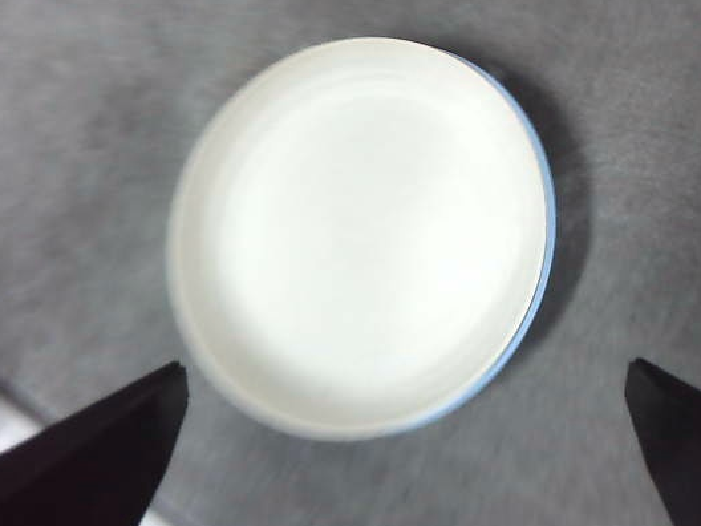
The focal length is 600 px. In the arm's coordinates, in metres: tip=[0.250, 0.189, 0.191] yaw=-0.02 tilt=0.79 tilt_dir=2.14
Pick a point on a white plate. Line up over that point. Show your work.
White plate: pixel (361, 230)
Where the gripper would land: (589, 390)
Error right in the picture ~ -0.109 m
Error up in the picture ~ 0.082 m
Picture right, in the arm's axes = (cos(yaw), sin(yaw)) = (cos(-0.02), sin(-0.02)) = (1.000, -0.020)
Picture up, in the arm's axes = (-sin(yaw), cos(yaw)) = (0.020, 1.000)
Move = error right * picture right + error up * picture up = -0.109 * (1.000, -0.020) + 0.082 * (0.020, 1.000) = (-0.107, 0.084) m
Target = tip + move = (0.250, 0.189) + (-0.107, 0.084) = (0.143, 0.273) m
Distance to move = sqrt((-0.107)**2 + 0.084**2) = 0.136 m
Lined up before the move (within 0.02 m)? 0.136 >= 0.02, so no
